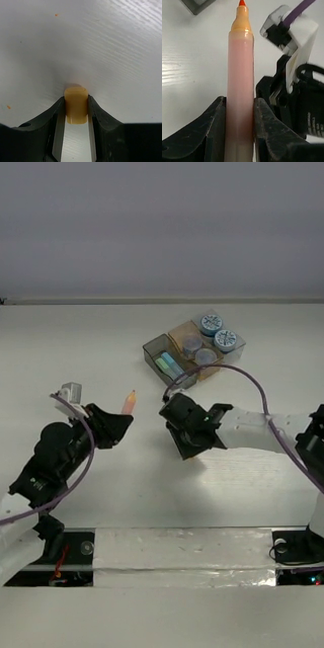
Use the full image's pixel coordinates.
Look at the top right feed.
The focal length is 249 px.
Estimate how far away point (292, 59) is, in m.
0.231
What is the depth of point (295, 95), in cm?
24.7
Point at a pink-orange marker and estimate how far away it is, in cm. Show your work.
Location: (239, 71)
Edge pixels: (227, 88), (253, 89)
Size in pixels = √((253 − 227)² + (89 − 88)²) = 26 px
Physical size ≈ 1.4 cm
Depth = focal length × physical size / size in pixels = 249 × 1.4 / 26 = 13.4 cm
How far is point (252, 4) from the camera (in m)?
0.470
